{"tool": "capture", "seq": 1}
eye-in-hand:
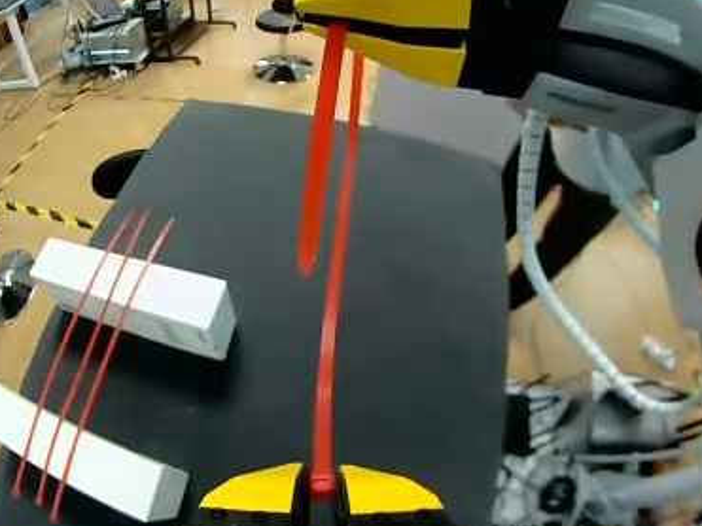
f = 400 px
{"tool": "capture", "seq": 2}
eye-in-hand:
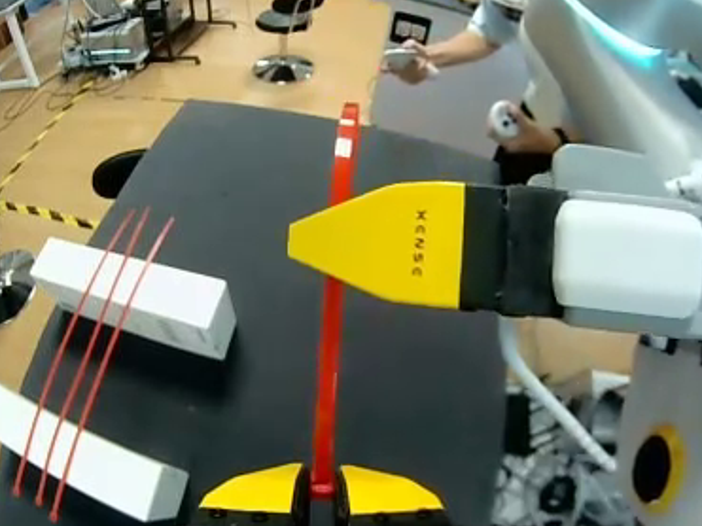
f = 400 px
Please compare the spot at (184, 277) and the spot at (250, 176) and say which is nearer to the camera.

The spot at (184, 277).

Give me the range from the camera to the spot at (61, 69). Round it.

Close to 218cm.

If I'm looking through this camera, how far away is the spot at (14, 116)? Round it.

It's about 186cm away.

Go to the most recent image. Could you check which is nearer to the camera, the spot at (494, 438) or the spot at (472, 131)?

Looks like the spot at (494, 438).

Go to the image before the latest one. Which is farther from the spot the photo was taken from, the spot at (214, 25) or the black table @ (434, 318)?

The spot at (214, 25) lies farther out.

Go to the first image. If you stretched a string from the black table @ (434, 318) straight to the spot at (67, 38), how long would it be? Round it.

Close to 346cm.

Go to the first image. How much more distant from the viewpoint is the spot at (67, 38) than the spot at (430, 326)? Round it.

166cm more distance.

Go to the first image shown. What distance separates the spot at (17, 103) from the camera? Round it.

I'd say 195cm.

